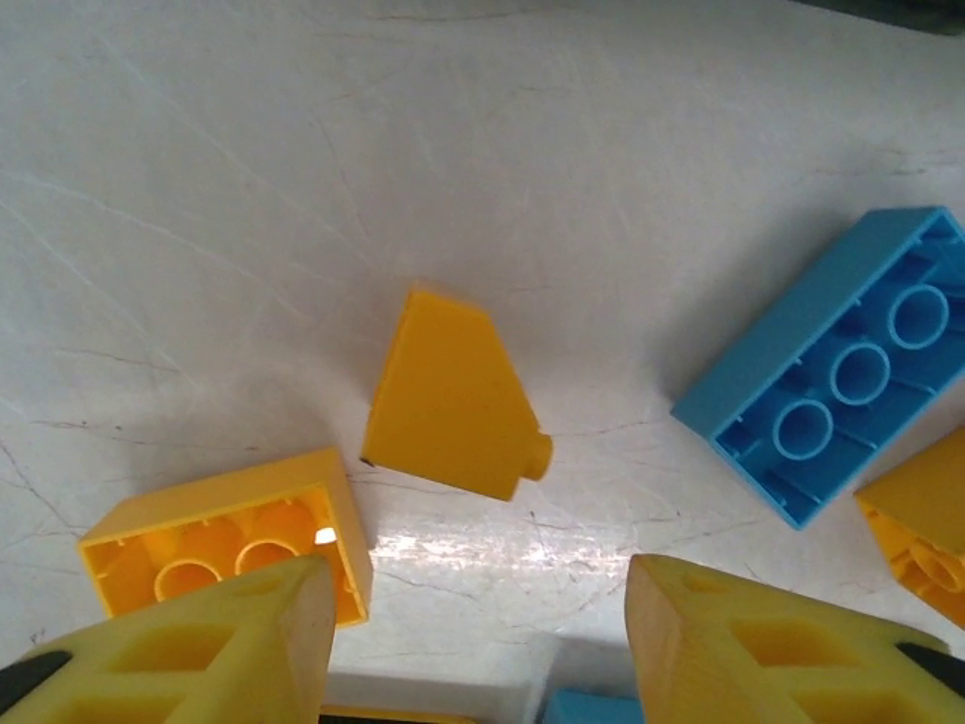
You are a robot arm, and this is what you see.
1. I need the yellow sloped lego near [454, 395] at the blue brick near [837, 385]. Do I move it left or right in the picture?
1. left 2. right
2
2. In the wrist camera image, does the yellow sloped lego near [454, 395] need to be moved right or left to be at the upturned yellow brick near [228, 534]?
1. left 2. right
1
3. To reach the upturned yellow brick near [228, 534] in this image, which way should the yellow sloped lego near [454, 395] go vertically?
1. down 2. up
1
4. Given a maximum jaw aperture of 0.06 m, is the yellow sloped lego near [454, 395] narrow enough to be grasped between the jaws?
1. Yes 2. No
1
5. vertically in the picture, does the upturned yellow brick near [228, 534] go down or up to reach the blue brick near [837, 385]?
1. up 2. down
1
